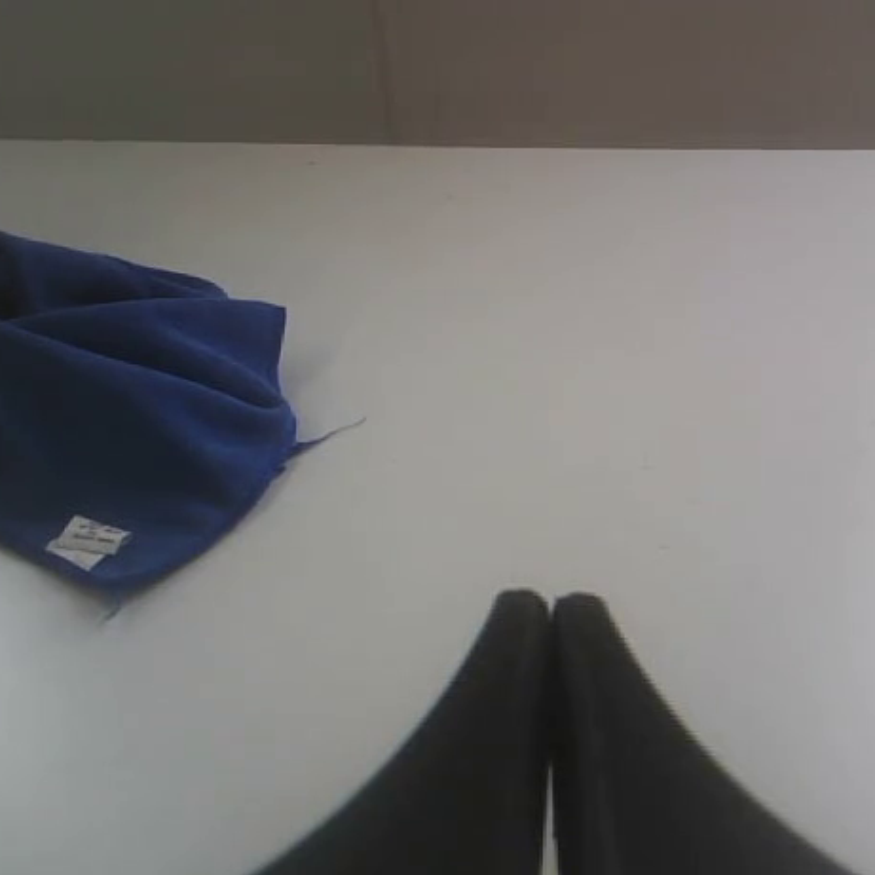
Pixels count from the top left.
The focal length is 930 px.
the towel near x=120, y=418 left-right relation to gripper: Left
the towel ahead of fingertips along the gripper's axis: 25.2 cm
